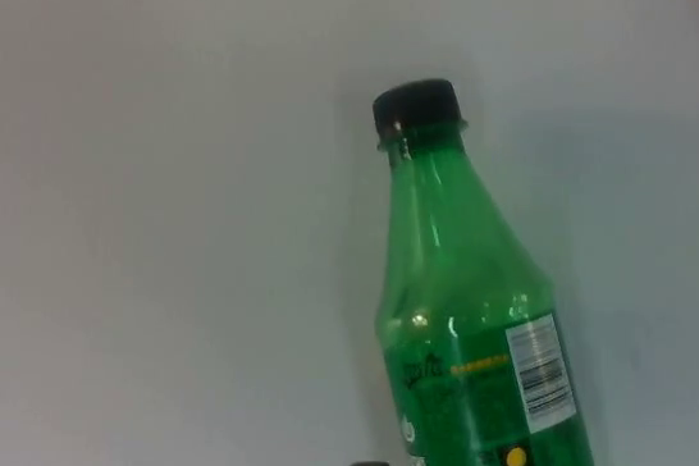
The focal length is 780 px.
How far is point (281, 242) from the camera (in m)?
0.29
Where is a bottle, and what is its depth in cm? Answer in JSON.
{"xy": [490, 424], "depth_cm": 24.1}
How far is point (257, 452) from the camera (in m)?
0.29
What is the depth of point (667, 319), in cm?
31.6
